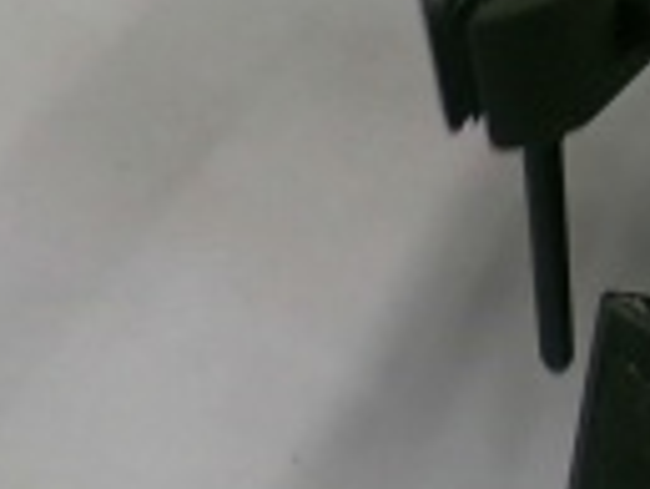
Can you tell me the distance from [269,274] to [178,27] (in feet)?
0.262

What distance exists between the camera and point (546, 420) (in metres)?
0.250

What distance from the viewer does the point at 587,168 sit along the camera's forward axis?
31.3cm

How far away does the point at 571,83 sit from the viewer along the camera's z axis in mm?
156

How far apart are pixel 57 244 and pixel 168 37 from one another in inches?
3.10

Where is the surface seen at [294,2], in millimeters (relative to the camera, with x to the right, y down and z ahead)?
(-10, -66, 313)

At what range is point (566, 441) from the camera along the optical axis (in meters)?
0.249

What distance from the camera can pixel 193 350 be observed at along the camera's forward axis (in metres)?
0.223

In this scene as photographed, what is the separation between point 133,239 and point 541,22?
112 mm

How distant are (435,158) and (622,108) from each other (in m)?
0.071

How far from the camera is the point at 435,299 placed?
0.260 m

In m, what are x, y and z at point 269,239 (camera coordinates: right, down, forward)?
(-0.013, -0.001, 0.252)

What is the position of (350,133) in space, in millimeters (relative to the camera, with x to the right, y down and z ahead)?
(5, -27, 286)

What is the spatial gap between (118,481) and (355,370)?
0.062 metres

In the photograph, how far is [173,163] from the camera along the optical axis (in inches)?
10.02

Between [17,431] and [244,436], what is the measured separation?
1.78 inches

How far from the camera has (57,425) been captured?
198mm

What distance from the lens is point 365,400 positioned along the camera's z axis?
233mm
